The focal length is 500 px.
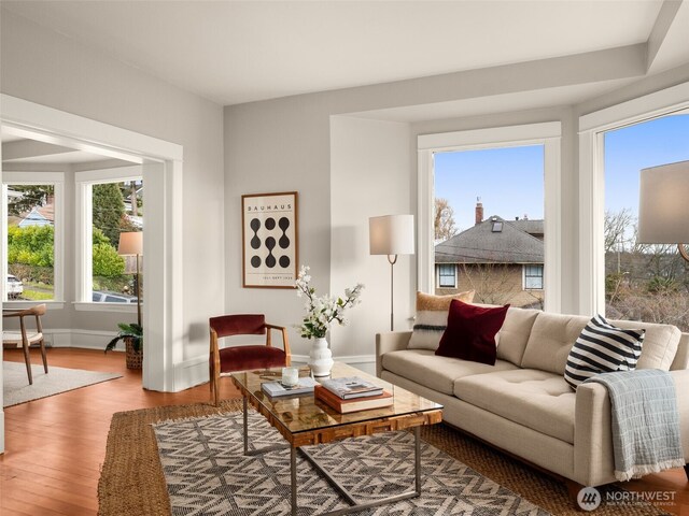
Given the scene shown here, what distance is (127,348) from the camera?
216 inches

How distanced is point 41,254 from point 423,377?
6.02 m

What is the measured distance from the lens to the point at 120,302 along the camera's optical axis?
22.3 ft

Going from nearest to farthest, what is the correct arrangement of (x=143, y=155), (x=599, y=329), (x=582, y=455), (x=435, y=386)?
1. (x=582, y=455)
2. (x=599, y=329)
3. (x=435, y=386)
4. (x=143, y=155)

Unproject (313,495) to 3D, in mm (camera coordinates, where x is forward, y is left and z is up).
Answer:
(2523, 154, -1190)

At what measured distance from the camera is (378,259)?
4.93 meters

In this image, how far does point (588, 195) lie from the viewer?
4.34 metres

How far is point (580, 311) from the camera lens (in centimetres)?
439

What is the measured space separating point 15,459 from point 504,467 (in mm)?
2886

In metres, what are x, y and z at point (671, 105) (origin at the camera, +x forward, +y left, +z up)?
(3.65, -2.37, 1.10)

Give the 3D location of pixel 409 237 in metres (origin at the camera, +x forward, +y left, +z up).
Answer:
(4.38, -0.57, 0.18)

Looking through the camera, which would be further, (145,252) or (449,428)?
(145,252)

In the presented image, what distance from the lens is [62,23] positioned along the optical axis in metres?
3.37

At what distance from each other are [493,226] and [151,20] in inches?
131

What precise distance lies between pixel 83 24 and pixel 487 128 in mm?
3400

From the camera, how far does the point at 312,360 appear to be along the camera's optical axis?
3111 mm

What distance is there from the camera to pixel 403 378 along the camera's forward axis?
151 inches

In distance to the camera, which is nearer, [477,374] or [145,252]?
[477,374]

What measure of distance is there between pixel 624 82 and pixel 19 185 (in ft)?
24.5

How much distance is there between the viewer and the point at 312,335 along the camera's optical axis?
3.11m

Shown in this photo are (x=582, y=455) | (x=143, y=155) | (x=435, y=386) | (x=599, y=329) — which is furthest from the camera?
(x=143, y=155)

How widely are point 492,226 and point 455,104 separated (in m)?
1.20

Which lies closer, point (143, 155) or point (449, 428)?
point (449, 428)
